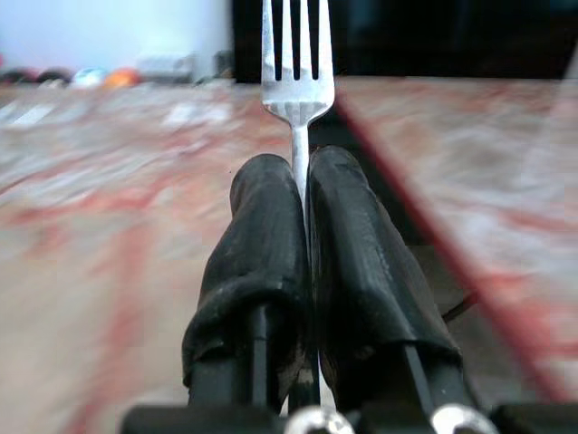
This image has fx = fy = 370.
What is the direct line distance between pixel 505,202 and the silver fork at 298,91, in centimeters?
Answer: 37.6
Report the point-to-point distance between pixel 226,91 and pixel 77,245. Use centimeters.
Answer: 64.6
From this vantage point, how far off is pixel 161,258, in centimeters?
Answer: 31.2
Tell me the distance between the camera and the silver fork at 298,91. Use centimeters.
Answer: 11.3
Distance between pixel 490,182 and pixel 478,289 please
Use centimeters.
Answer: 21.2
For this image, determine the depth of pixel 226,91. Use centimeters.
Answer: 87.8
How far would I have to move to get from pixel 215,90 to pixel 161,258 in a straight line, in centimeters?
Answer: 67.3
